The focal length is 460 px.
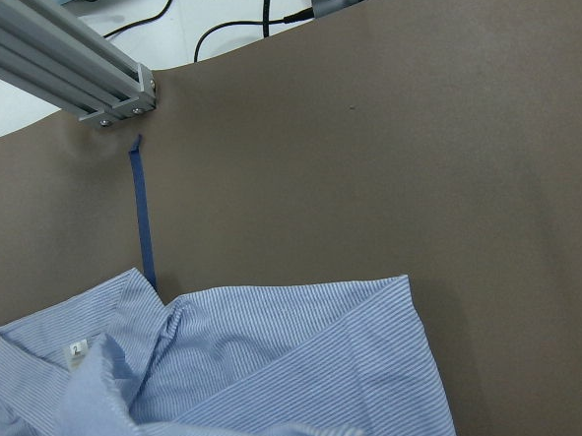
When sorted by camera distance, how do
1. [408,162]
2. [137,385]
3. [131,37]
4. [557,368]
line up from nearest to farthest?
1. [557,368]
2. [408,162]
3. [137,385]
4. [131,37]

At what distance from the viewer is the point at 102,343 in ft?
1.004

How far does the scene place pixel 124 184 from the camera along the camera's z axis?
15.14 inches

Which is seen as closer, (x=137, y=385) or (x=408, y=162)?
(x=408, y=162)

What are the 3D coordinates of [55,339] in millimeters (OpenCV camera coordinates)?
(-198, 102, 381)

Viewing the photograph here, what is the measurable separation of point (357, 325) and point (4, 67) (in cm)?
28.9

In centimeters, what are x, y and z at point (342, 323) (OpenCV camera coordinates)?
(3.4, 7.0, 30.1)

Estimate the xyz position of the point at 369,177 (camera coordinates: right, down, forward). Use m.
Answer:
(0.055, -0.028, 0.321)

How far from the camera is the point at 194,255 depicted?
0.354 meters

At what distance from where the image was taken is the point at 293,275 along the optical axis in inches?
12.80

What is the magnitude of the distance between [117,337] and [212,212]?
123 mm

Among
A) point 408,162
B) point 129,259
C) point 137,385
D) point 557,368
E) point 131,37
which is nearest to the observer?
point 557,368

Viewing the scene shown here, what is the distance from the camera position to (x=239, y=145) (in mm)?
357

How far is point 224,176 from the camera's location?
0.357 m

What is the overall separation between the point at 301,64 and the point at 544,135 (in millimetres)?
177

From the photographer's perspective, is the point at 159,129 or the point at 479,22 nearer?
the point at 479,22

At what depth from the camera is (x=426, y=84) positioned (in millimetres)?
319

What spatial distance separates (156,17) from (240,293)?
0.372 m

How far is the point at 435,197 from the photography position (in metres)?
0.304

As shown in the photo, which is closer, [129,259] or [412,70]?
[412,70]

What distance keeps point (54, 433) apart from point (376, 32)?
402mm

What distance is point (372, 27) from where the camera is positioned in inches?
13.30

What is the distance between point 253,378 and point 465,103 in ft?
0.782
